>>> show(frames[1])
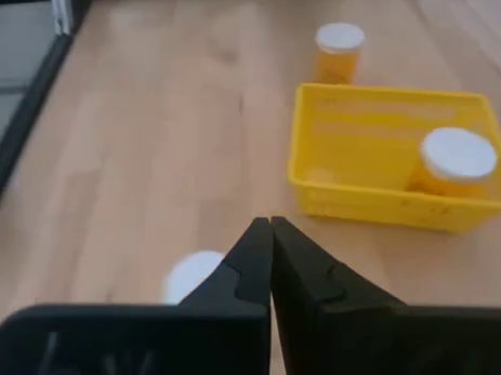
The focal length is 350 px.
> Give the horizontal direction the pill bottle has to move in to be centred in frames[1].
Left.
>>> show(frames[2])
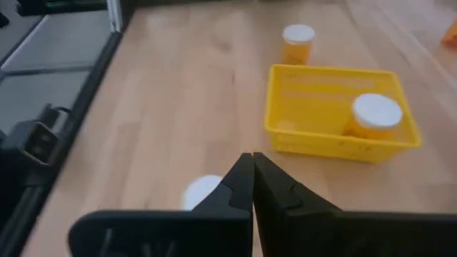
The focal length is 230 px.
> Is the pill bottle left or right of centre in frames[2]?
Right.
